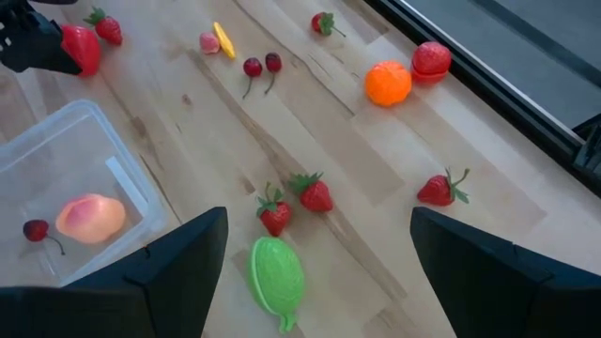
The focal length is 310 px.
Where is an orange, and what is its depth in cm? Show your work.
Position in the image: (389, 76)
Edge pixels: (372, 68), (403, 99)
Size in the image = sqrt((403 - 372)^2 + (99 - 68)^2) = 44 px
Real size ≈ 5.0 cm
Distance = focal length * real size / size in the image = 310 * 5.0 / 44 = 35.2 cm
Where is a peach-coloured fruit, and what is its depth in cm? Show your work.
Position in the image: (90, 219)
Edge pixels: (84, 243), (97, 195)
Size in the image = sqrt((97 - 84)^2 + (243 - 195)^2) = 50 px
Real size ≈ 4.8 cm
Distance = focal length * real size / size in the image = 310 * 4.8 / 50 = 29.8 cm
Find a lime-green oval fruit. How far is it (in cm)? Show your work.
Position in the image: (276, 275)
Edge pixels: (276, 238), (276, 314)
Size in the image = 314 - 238 = 76 px
Real size ≈ 6.5 cm
Distance = focal length * real size / size in the image = 310 * 6.5 / 76 = 26.5 cm
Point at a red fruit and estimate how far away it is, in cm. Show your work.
Position in the image: (439, 192)
Edge pixels: (443, 176), (443, 206)
Size in the image = 206 - 176 = 30 px
Real size ≈ 3.0 cm
Distance = focal length * real size / size in the image = 310 * 3.0 / 30 = 31.0 cm
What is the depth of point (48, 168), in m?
0.37
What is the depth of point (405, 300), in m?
0.29
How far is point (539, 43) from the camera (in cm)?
137.4
